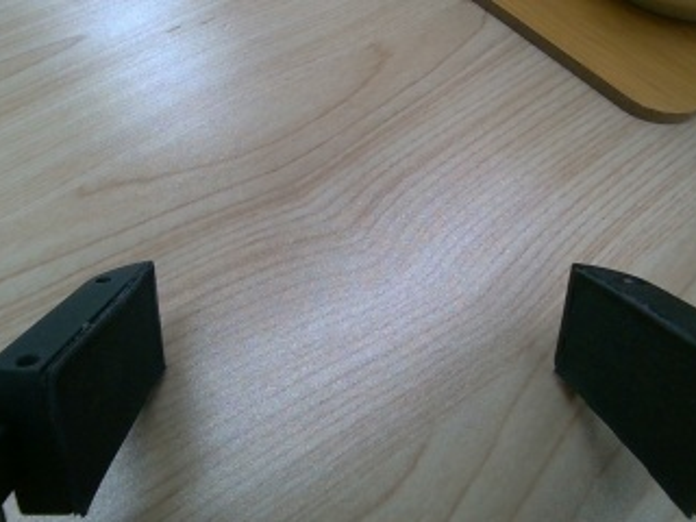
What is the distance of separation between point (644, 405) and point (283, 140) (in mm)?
97

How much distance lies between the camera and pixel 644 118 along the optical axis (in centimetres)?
13.6

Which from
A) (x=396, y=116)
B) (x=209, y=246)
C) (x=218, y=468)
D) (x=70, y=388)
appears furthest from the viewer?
(x=396, y=116)

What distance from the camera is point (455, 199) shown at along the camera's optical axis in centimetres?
12.0

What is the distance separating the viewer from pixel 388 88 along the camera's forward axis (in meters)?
0.137

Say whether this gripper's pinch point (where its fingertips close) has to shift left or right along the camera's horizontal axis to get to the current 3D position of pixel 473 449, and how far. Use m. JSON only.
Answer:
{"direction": "right", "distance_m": 0.021}

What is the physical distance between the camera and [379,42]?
5.76 inches

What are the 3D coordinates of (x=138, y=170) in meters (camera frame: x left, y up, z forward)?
(0.054, 0.023, 0.118)

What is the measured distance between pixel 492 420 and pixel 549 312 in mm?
28

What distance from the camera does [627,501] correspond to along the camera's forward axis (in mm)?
90

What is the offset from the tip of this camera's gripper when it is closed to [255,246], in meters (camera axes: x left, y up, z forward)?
(0.025, 0.010, -0.004)

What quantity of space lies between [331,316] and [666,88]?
0.384 ft

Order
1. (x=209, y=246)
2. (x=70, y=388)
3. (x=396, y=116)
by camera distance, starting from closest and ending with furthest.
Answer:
(x=70, y=388) < (x=209, y=246) < (x=396, y=116)

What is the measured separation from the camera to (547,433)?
0.094 meters

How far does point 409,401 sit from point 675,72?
125mm

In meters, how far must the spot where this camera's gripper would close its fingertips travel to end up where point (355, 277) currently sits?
0.006

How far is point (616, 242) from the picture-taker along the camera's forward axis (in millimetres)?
117

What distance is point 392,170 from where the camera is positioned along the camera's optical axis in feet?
0.402

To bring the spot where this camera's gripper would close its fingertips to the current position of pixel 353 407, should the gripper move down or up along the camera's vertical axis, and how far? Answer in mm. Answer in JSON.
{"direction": "down", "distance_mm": 23}

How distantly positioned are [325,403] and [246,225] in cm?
4.6

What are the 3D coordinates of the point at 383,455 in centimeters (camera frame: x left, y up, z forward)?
(-0.7, -3.7, 9.0)

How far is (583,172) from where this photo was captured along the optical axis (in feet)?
0.414

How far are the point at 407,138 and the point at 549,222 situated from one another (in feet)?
0.137

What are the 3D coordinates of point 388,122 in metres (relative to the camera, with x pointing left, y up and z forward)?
(-0.011, 0.038, 0.130)

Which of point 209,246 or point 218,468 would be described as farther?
point 209,246

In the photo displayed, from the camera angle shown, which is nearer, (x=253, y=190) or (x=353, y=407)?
(x=353, y=407)

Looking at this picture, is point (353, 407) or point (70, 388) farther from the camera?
point (353, 407)
